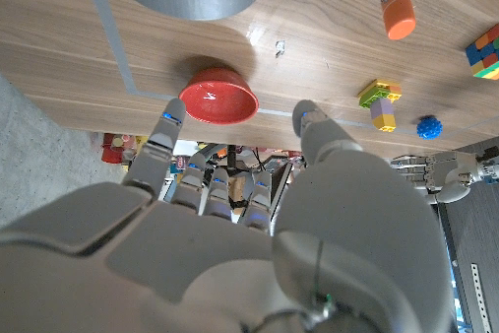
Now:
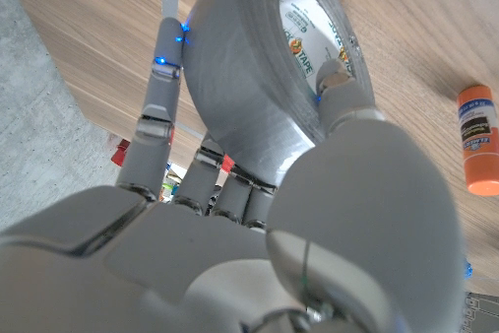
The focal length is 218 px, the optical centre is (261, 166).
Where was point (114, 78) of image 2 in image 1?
[70, 71]
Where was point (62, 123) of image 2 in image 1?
[42, 138]
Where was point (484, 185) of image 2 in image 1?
[398, 28]
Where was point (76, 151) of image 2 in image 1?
[67, 161]
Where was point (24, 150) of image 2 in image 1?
[22, 172]
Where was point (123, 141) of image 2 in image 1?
[106, 136]
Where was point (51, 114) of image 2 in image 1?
[29, 132]
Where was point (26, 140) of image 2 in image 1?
[19, 162]
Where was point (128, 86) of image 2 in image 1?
[86, 74]
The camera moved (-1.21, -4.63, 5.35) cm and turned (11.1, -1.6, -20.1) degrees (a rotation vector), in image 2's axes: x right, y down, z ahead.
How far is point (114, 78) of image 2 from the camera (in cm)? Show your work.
In image 1: (70, 71)
Lens distortion: small, but non-square pixels can throw off triangulation
Estimated depth ≈ 41.4 cm
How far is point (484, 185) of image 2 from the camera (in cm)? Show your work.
In image 1: (398, 28)
Lens distortion: small, but non-square pixels can throw off triangulation
Estimated depth ≈ 18.9 cm
